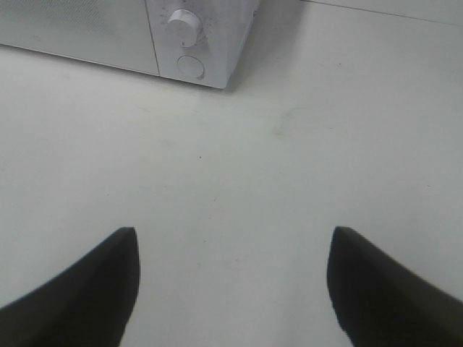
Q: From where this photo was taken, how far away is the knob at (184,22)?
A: 38.4cm from the camera.
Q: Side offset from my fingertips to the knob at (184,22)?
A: Maybe 4.4cm to the left.
